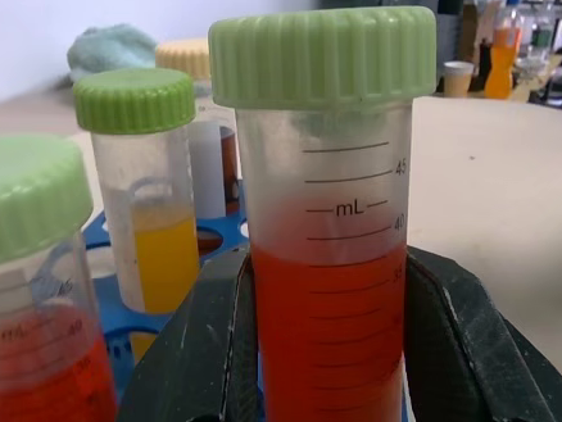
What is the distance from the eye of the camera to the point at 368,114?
0.237 ft

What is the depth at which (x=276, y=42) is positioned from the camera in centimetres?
6.9

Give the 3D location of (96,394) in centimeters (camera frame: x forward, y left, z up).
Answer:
(10.8, 4.0, -4.0)

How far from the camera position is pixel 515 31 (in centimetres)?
111.5

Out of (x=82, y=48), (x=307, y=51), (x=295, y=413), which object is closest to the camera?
(x=307, y=51)

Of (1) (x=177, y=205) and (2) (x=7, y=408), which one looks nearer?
(2) (x=7, y=408)

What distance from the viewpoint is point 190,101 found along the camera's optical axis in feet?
0.50

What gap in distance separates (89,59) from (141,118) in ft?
1.73

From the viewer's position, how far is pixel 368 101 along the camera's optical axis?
0.231ft

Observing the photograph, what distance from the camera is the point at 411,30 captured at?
0.07 meters

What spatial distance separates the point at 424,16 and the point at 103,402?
0.10 metres

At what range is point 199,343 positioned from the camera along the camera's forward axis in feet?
0.22

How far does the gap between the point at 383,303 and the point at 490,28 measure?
1.30m

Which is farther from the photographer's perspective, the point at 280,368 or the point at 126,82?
the point at 126,82

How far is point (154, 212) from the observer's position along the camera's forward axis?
160 mm

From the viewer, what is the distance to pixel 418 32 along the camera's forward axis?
72 millimetres

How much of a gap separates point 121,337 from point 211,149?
0.09 m

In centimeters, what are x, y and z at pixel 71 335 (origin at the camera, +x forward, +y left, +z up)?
(9.9, 4.2, -2.5)

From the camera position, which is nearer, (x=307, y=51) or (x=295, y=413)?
(x=307, y=51)

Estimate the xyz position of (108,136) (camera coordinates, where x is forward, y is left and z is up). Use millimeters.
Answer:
(146, 50, 21)

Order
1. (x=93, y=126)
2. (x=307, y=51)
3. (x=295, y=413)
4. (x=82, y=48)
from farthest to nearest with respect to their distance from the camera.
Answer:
(x=82, y=48) > (x=93, y=126) > (x=295, y=413) > (x=307, y=51)
